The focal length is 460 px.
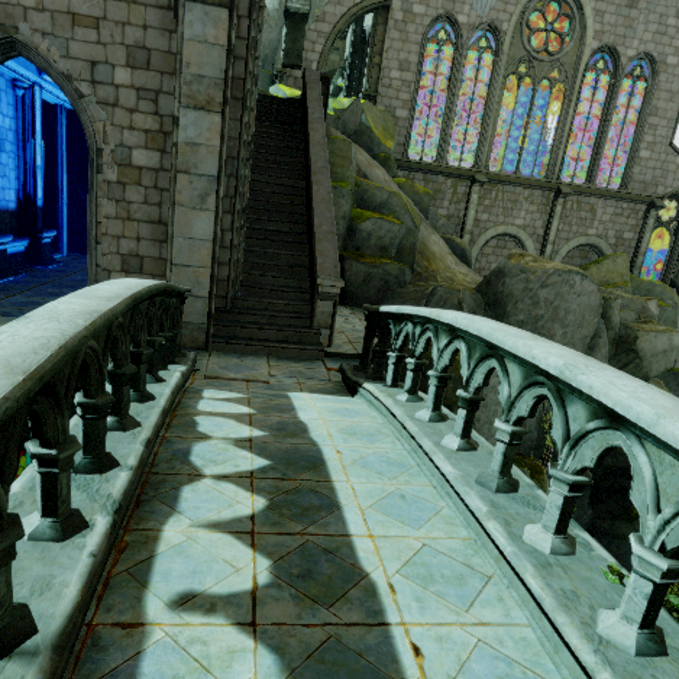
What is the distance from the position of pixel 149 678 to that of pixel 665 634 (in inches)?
103

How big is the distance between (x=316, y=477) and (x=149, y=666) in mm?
2054

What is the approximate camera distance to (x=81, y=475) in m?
3.01

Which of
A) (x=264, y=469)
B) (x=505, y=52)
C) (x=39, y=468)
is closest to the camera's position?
(x=39, y=468)

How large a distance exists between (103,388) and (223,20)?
6.82m

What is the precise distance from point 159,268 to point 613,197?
26644 millimetres

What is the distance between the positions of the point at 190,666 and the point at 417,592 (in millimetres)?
1403

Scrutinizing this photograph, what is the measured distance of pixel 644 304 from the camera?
15976mm

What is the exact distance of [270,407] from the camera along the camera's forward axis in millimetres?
5693

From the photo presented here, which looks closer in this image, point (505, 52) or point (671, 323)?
point (505, 52)

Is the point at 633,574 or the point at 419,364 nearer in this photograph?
the point at 633,574

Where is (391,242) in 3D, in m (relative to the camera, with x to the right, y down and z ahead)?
(1.59, -3.11, 14.98)

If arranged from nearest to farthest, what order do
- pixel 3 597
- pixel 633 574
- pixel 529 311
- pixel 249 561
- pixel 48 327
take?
pixel 3 597 → pixel 48 327 → pixel 633 574 → pixel 249 561 → pixel 529 311

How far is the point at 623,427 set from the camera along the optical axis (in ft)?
8.58

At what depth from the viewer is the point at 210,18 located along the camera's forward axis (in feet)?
23.4

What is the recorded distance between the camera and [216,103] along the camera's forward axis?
24.5 feet

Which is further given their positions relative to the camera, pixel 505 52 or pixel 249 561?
pixel 505 52

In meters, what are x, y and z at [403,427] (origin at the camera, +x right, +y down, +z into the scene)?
(0.64, 0.92, 4.91)

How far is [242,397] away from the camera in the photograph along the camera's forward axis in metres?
6.04

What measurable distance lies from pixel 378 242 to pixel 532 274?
508 centimetres

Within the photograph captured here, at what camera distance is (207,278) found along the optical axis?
26.9 ft

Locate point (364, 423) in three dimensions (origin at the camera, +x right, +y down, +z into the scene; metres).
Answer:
(0.26, 0.99, 5.54)

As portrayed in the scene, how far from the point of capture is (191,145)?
24.8ft
